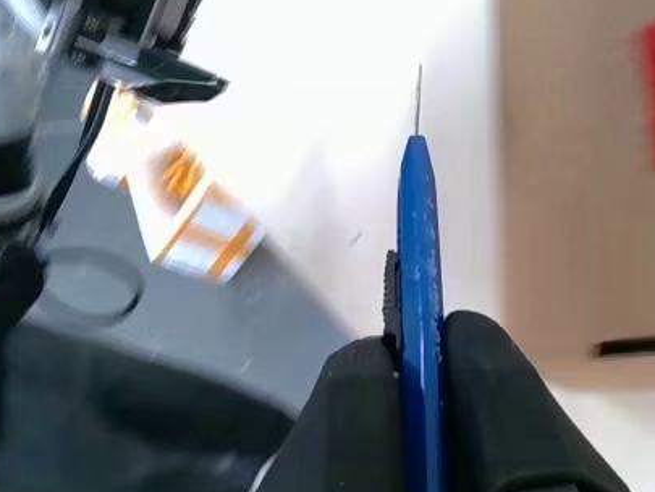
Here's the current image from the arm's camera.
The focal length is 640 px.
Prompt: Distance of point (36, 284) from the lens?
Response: 396 mm

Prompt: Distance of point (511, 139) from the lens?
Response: 206 mm

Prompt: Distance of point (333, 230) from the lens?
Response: 360 mm

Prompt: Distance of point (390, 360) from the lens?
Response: 79 mm

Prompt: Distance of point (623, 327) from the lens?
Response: 163 mm

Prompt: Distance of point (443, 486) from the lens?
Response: 64 mm

